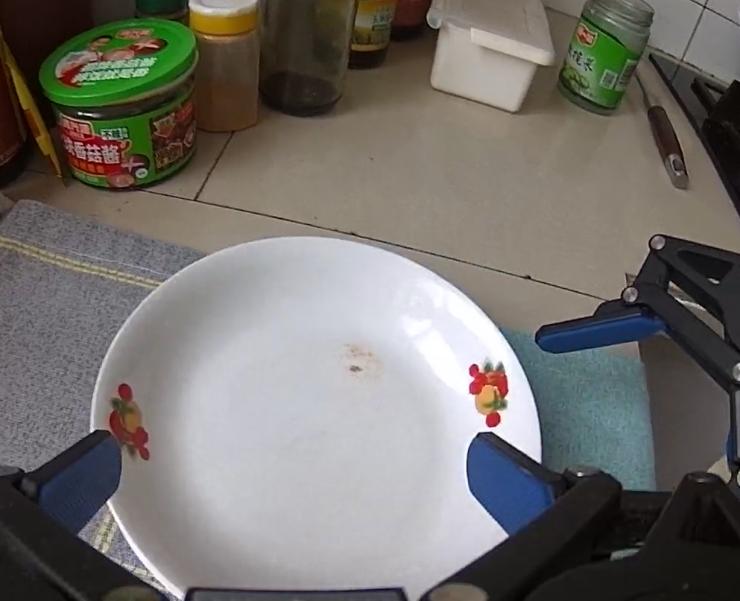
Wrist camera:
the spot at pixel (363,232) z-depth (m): 0.346
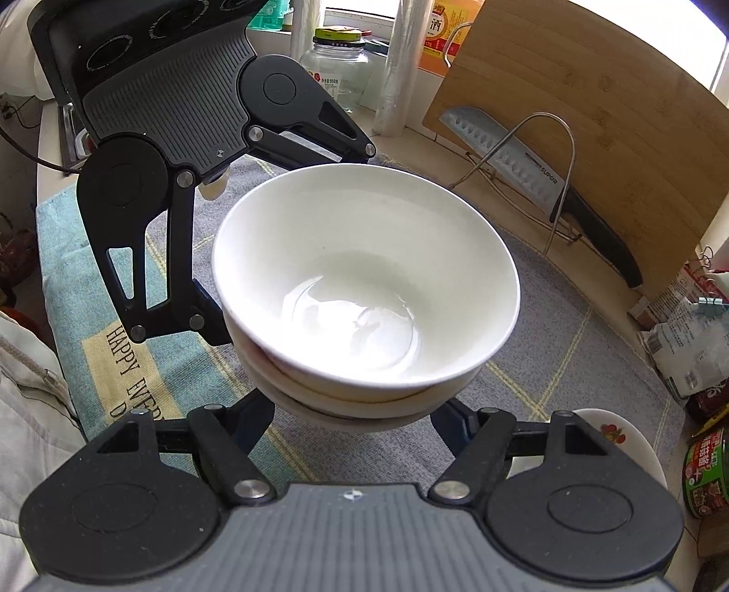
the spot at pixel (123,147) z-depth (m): 0.103
